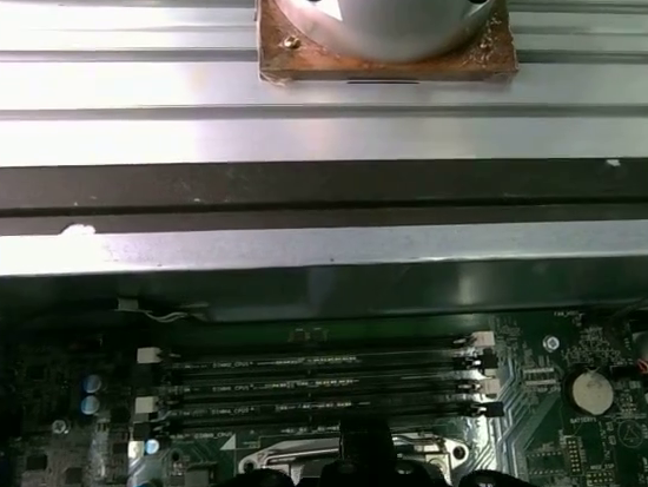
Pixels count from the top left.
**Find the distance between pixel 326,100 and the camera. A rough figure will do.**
28 centimetres

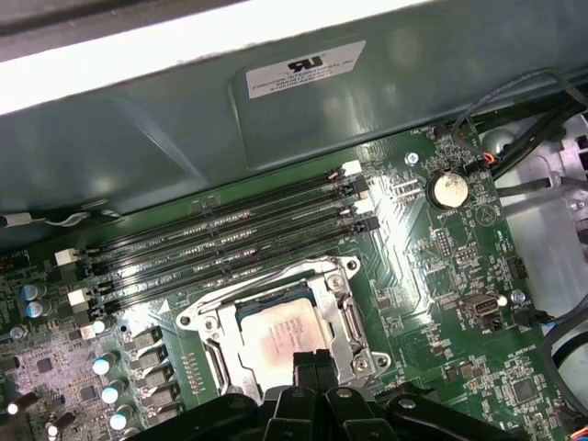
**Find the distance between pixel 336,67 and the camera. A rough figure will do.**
10 centimetres

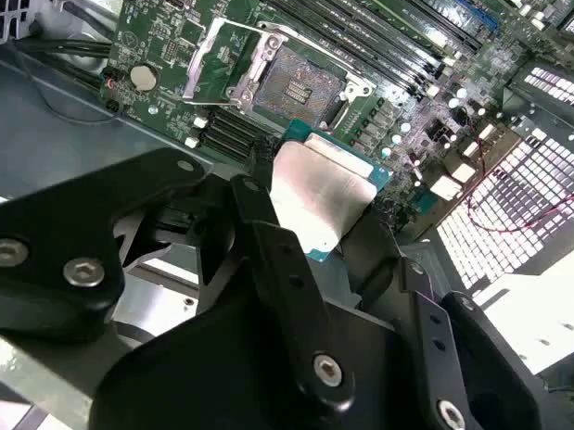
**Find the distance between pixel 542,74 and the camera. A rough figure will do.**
26 centimetres

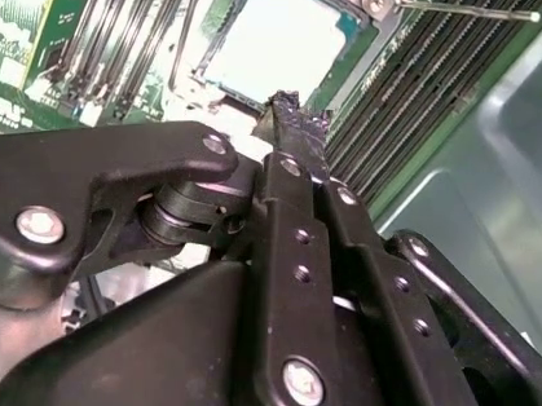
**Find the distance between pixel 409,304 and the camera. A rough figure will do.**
9 centimetres

